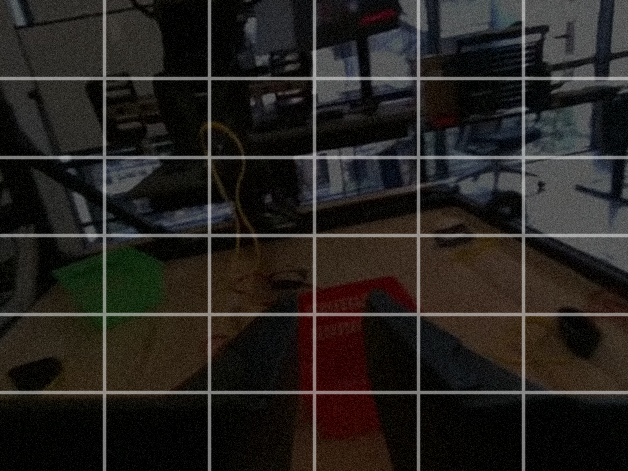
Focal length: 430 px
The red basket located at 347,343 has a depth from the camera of 42.9 cm.
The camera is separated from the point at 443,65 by 233.7 cm.
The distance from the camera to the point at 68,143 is 328.2 cm.
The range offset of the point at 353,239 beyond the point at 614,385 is 37.9 cm.
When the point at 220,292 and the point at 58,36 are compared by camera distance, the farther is the point at 58,36.
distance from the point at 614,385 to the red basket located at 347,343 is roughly 22.0 cm
